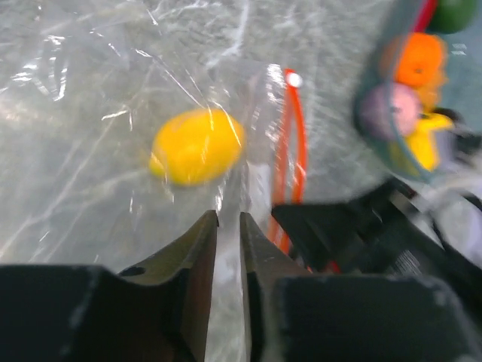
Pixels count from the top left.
(1) If you listed the objects in the order a Hebrew reader scans a line, which comes first, the green lime or the yellow lemon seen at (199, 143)?
Solution: The green lime
(2) If the yellow lemon and the green lime were swept rightward together in the camera's view, which of the green lime or the yellow lemon would be at the back, liable to be bumped from behind?
Solution: The yellow lemon
(3) Flicking between left and right images of a stereo camera here, which would appear to jump more: the green lime or the yellow lemon?
Solution: The yellow lemon
(4) Working up from the photo's lower edge, would the yellow lemon be met sooner than the green lime?
Solution: Yes
(5) Scanning upward from the bottom edge of the image, which of the green lime or the yellow lemon do you hit first?
Solution: The yellow lemon
